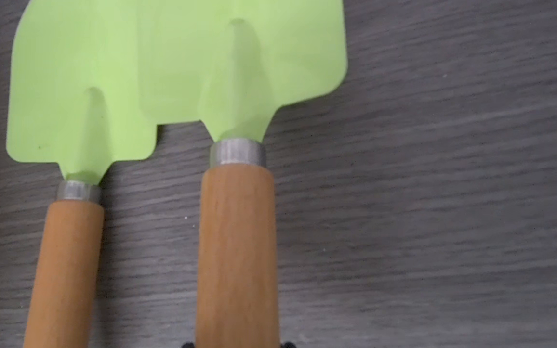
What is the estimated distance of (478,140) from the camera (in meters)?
0.13

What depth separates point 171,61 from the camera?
108mm

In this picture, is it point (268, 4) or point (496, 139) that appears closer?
point (268, 4)

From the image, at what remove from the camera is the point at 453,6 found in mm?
134

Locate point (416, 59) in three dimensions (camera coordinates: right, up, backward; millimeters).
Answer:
(53, 42, -134)

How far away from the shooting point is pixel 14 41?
14.7 centimetres

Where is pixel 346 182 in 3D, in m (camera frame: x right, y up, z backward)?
(0.026, -0.003, -0.133)

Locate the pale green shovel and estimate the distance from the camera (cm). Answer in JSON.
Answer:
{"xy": [240, 32], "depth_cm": 10.3}

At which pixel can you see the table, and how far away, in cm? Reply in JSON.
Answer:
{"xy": [497, 183], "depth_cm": 12.6}

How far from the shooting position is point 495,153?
0.13 metres

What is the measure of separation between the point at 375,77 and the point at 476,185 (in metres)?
0.05

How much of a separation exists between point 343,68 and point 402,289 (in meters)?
0.08

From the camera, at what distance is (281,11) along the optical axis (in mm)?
106

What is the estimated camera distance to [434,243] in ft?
0.41

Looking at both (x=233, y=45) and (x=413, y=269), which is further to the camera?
(x=413, y=269)

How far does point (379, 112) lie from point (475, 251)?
5.8 centimetres

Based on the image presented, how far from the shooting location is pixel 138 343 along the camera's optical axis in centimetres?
13.6

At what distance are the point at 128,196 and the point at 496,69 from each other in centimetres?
15.7
